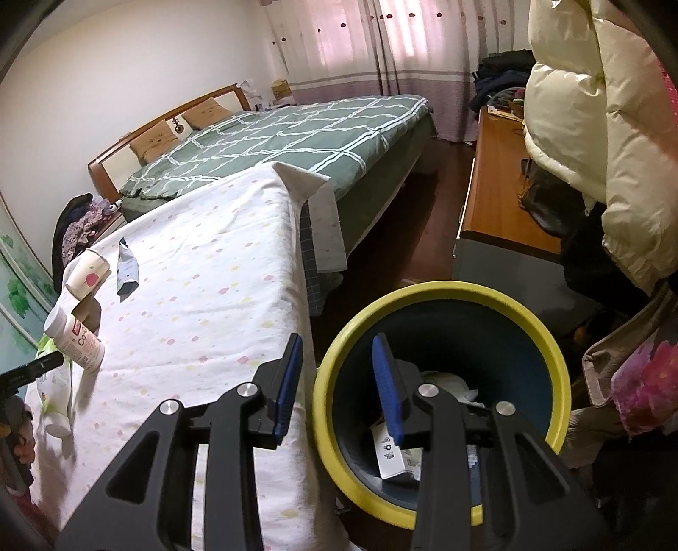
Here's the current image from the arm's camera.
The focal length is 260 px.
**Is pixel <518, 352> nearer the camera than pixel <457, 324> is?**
yes

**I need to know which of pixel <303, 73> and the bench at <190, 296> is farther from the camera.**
pixel <303, 73>

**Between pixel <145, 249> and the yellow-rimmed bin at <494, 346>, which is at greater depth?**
pixel <145, 249>

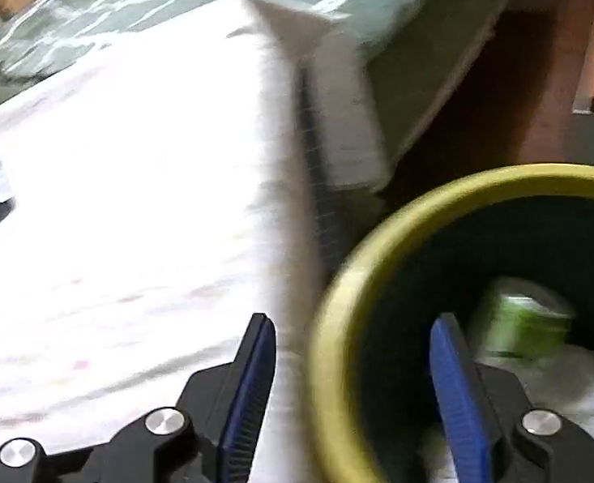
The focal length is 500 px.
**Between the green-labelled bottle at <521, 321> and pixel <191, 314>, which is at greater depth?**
green-labelled bottle at <521, 321>

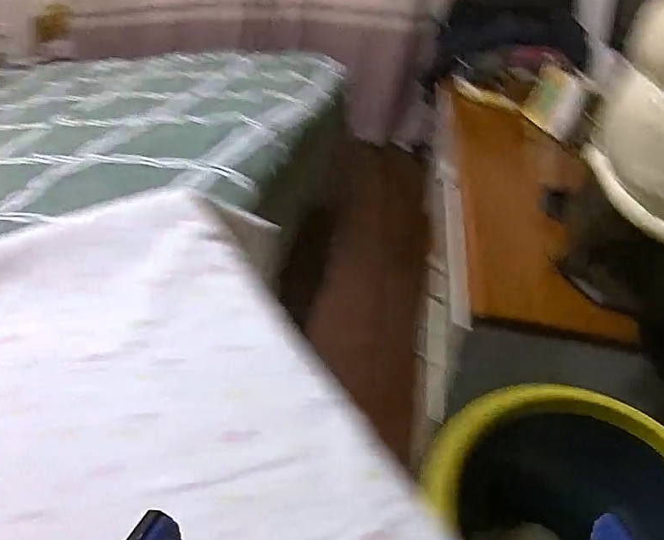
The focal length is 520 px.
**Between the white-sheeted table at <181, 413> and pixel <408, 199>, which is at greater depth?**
pixel <408, 199>

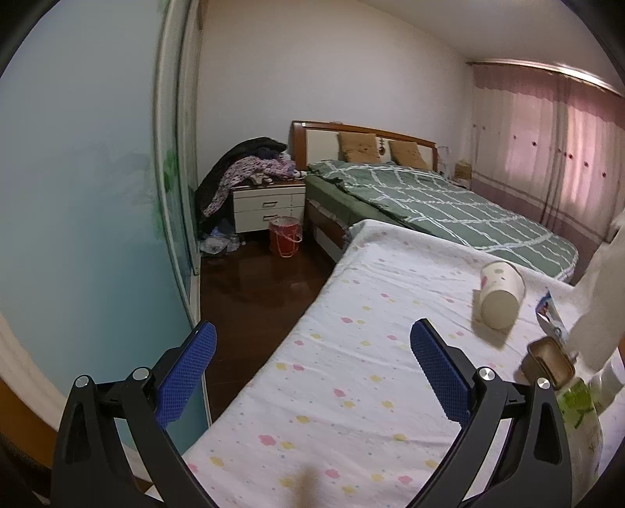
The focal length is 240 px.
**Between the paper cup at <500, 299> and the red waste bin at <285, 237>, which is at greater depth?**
red waste bin

